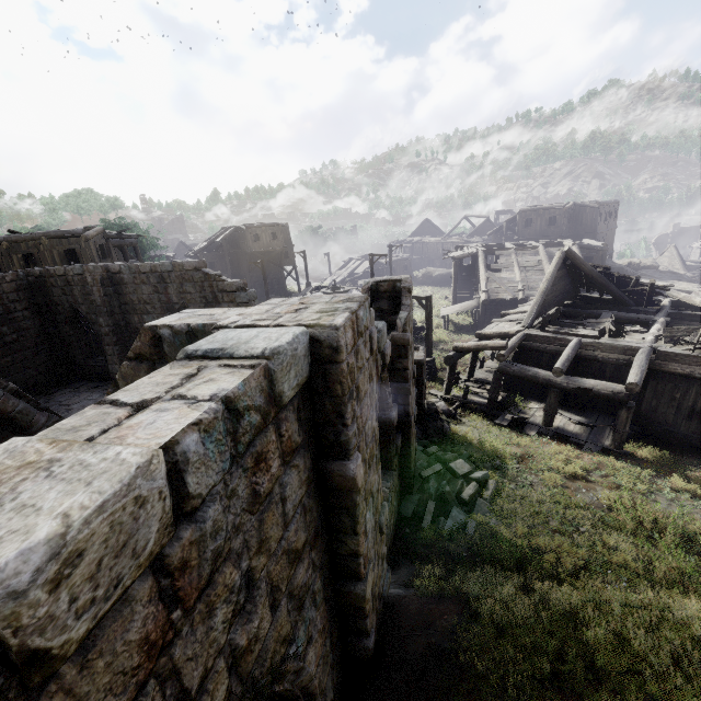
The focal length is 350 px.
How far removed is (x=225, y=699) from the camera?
6.68 feet

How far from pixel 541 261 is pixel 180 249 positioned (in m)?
64.0

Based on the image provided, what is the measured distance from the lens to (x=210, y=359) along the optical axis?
2570 millimetres

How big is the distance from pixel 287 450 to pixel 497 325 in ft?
59.5

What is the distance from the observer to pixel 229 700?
81.8 inches

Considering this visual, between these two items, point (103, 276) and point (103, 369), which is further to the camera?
point (103, 369)

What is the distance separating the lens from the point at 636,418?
13758 mm

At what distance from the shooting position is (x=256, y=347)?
2527mm

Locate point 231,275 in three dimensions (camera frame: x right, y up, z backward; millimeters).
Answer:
(-16784, 10596, -49500)

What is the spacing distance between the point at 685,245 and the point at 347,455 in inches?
4082

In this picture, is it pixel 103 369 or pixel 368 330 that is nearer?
pixel 368 330

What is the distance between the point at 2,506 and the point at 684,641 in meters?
5.89

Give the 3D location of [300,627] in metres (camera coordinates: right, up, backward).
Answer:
(-0.44, -2.43, -3.08)

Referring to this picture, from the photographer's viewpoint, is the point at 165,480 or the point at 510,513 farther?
the point at 510,513

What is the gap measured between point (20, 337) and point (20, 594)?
2262 cm

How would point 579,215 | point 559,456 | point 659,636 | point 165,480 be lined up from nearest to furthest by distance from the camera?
point 165,480
point 659,636
point 559,456
point 579,215

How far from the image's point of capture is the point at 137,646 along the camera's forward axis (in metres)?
1.45

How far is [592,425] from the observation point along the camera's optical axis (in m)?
13.1

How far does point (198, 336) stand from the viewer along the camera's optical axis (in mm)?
3787

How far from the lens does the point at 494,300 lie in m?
26.8

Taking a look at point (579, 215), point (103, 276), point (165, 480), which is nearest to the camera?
point (165, 480)

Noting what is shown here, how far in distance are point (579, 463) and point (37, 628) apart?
46.6 feet

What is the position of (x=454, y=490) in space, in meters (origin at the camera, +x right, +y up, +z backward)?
(3.01, -4.06, -10.18)
